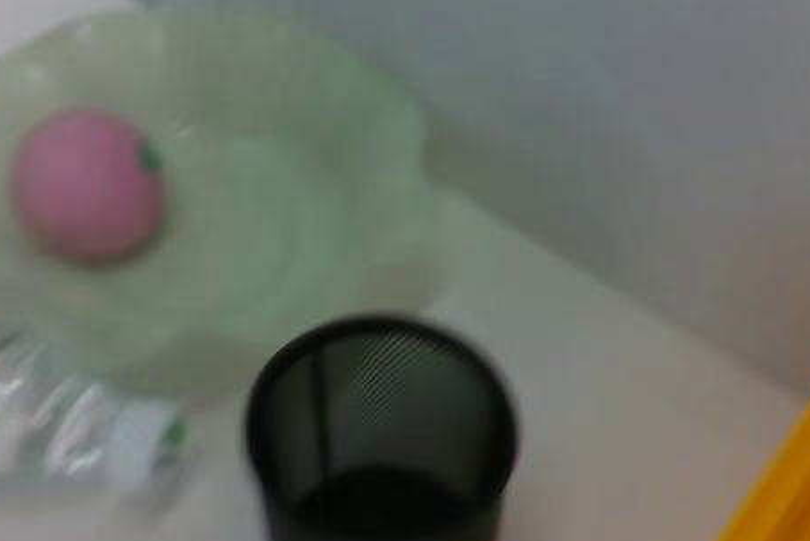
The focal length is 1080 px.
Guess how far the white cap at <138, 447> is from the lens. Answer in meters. 0.38
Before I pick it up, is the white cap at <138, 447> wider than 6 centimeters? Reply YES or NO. NO.
